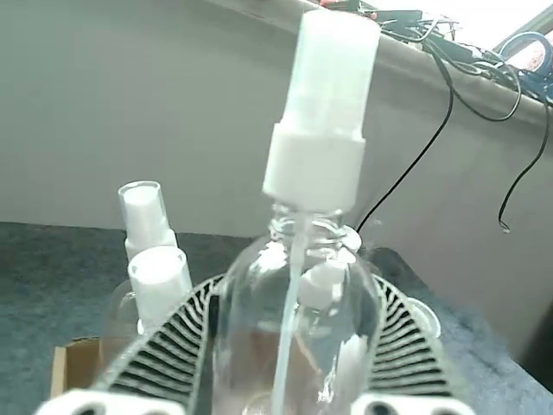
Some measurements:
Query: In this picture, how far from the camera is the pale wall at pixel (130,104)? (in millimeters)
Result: About 373 millimetres.
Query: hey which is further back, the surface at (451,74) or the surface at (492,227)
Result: The surface at (492,227).
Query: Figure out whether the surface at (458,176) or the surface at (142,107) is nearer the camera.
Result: The surface at (142,107).
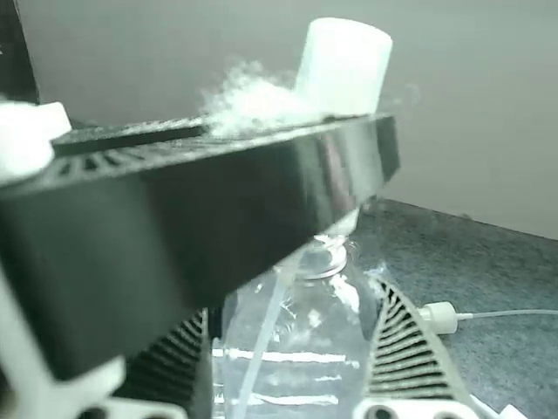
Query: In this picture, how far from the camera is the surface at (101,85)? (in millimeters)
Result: About 610 millimetres.
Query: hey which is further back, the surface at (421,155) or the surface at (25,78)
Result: The surface at (25,78).
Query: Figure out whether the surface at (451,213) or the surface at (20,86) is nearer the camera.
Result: The surface at (451,213).
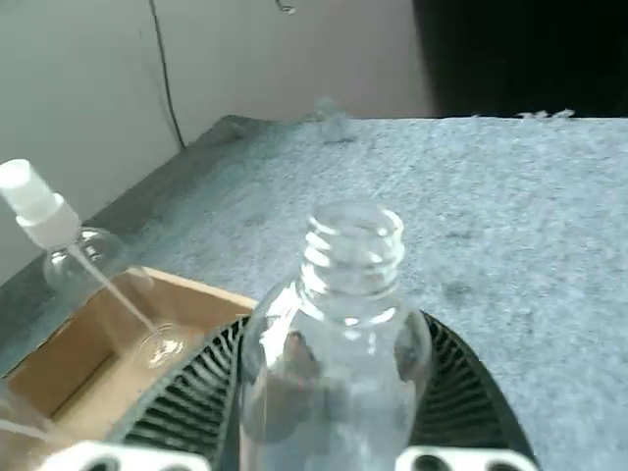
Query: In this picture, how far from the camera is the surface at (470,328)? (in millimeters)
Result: About 240 millimetres.
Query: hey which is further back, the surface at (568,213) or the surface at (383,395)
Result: The surface at (568,213).
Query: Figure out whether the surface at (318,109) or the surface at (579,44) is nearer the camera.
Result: The surface at (318,109).
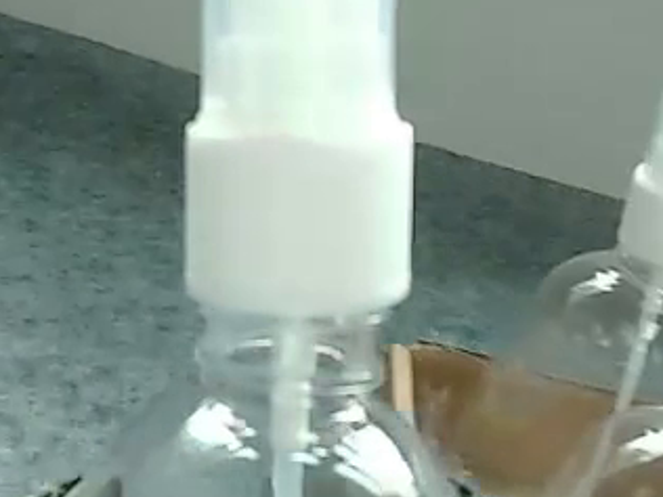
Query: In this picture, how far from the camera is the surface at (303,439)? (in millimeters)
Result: About 90 millimetres.
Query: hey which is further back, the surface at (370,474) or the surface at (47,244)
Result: The surface at (47,244).
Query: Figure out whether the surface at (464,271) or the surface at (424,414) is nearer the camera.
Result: The surface at (424,414).
